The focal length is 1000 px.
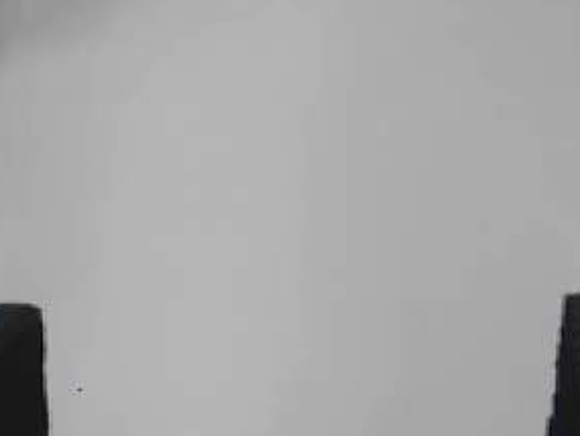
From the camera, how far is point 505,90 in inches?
17.47

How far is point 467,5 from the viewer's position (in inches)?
18.59

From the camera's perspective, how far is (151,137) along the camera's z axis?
0.426 m

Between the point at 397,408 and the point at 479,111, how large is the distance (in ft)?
0.475

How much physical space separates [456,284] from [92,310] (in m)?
0.140

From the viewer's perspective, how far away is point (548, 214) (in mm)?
409

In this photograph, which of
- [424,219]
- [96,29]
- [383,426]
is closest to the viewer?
[383,426]

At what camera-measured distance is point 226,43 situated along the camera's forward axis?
1.495 ft

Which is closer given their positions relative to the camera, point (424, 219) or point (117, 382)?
point (117, 382)

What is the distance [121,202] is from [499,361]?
16.2 centimetres

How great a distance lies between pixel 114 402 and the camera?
362mm

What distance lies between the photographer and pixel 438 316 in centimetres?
38.3

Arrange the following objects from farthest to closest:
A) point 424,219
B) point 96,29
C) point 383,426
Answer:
point 96,29 > point 424,219 > point 383,426

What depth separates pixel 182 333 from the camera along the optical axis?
1.238 ft

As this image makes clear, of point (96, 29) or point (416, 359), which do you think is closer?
point (416, 359)

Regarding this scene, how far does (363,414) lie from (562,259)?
0.344 feet

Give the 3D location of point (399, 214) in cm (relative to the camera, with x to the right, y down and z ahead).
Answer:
(4.5, -0.1, 40.8)

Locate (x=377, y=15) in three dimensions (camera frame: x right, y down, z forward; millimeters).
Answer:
(41, -96, 467)

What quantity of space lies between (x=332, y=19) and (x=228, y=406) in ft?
0.641

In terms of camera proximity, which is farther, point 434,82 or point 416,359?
point 434,82

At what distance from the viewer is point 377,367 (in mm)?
371

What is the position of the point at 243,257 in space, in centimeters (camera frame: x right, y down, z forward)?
(-1.8, 1.6, 39.5)

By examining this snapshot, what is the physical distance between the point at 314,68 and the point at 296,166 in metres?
0.055
